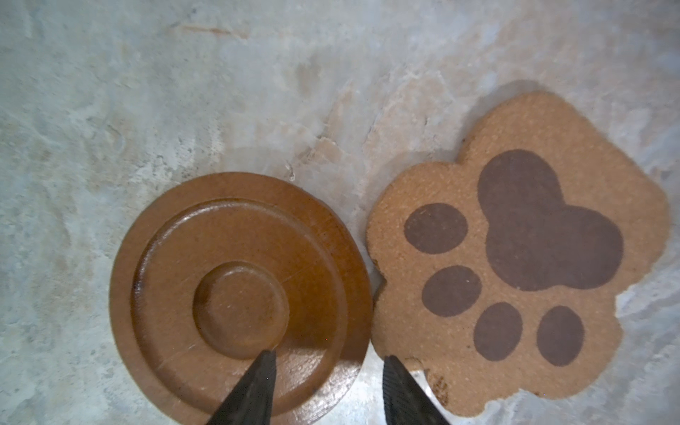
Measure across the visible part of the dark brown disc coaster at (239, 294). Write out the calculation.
True size ~ 11.2 cm
Opposite edges: (110, 299), (370, 297)
Size in the image = sqrt((370 - 110)**2 + (299 - 297)**2) = 260 px
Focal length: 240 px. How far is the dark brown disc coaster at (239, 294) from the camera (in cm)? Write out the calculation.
Distance = focal length * true size / size in the image = 240 * 11.2 / 260 = 10.3 cm
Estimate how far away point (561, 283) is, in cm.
10.0
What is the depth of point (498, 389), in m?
0.106
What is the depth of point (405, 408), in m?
0.067
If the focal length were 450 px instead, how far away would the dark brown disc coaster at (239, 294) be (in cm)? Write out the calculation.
Distance = focal length * true size / size in the image = 450 * 11.2 / 260 = 19.4 cm
